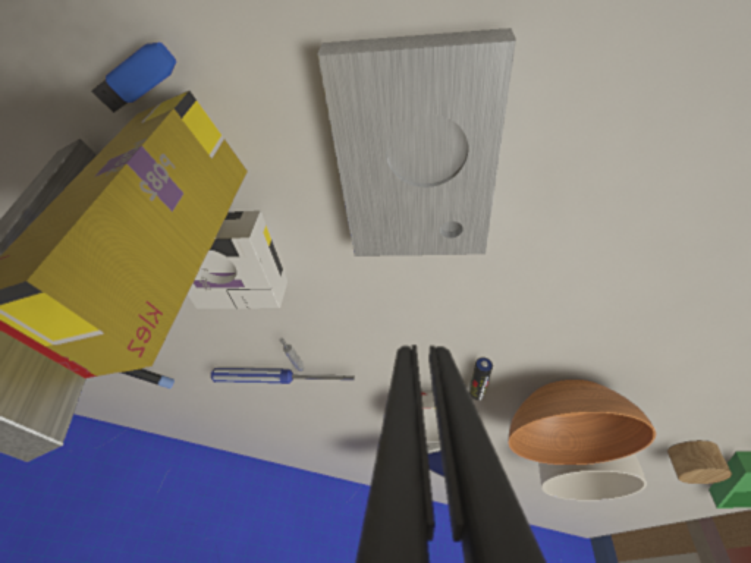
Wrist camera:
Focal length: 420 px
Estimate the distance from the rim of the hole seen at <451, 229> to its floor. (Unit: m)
0.005 m
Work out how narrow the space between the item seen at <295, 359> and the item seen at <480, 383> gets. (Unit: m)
0.148 m
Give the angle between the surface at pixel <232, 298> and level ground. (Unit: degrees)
0 degrees
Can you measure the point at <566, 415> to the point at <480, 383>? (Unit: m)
0.122 m
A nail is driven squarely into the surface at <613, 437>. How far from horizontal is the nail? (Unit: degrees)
27 degrees
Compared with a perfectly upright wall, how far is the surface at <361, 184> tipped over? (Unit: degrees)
90 degrees
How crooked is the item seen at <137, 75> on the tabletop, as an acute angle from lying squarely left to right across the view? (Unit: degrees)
29 degrees
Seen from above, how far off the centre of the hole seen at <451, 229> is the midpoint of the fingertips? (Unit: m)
0.075 m
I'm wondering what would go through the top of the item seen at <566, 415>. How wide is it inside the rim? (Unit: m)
0.113 m
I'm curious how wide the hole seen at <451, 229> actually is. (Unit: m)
0.013 m
